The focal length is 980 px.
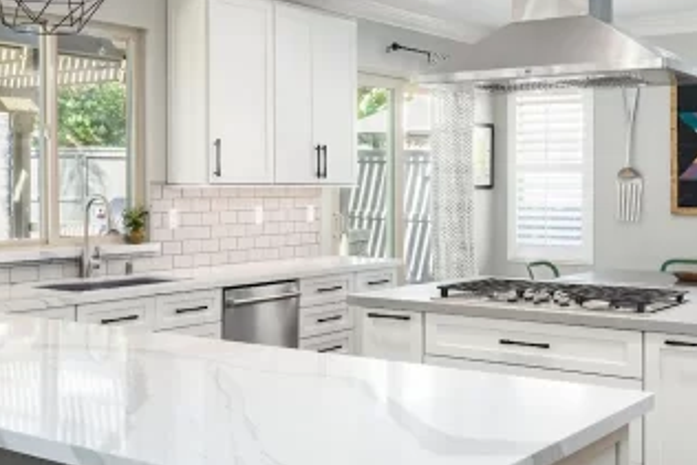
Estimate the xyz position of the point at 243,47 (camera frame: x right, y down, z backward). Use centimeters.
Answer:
(-55, -97, -510)

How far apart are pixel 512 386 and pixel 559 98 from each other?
6.11 m

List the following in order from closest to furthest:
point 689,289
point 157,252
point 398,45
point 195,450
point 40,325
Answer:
point 195,450, point 40,325, point 689,289, point 157,252, point 398,45

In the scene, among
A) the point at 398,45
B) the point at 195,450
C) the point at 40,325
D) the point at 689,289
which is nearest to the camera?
the point at 195,450

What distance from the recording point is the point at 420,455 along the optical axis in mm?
1516

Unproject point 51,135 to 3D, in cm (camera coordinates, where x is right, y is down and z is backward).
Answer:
(-140, -46, -465)

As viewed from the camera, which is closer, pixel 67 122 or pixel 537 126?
pixel 67 122

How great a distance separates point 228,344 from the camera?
2.57 m

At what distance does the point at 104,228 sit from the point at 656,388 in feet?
9.38

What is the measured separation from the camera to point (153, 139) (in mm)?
5046

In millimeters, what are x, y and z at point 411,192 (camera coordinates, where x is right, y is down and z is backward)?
(472, -299, -7296)

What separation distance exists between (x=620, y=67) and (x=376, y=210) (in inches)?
146

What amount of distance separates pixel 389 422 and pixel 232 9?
3693 millimetres

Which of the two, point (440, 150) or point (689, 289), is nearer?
point (689, 289)

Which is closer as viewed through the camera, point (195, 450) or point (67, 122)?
point (195, 450)

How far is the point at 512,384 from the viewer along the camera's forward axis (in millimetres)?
2068

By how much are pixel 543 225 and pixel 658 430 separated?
4734mm

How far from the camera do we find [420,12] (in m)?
6.88

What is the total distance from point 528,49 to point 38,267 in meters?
2.47

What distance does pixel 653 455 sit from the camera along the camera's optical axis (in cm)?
324

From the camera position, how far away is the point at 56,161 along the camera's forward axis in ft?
15.4

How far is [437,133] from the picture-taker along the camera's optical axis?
24.1 feet

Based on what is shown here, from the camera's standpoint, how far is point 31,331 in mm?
2781
